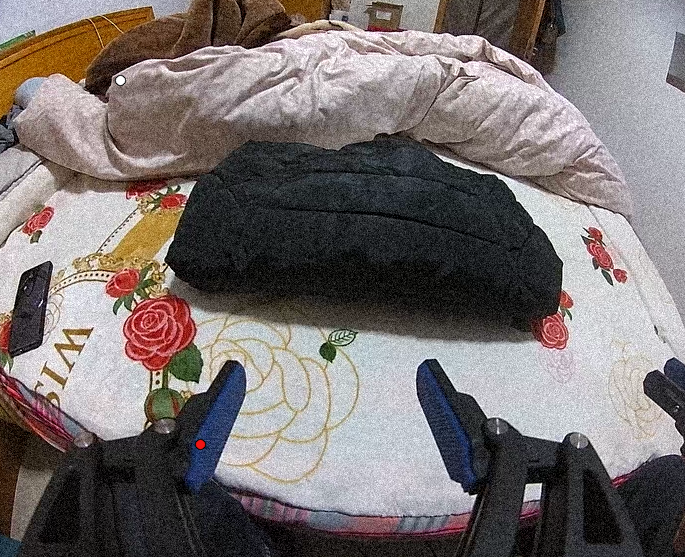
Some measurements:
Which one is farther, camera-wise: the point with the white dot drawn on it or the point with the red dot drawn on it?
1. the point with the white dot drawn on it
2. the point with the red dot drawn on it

1

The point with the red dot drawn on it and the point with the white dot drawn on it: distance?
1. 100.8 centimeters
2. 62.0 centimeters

2

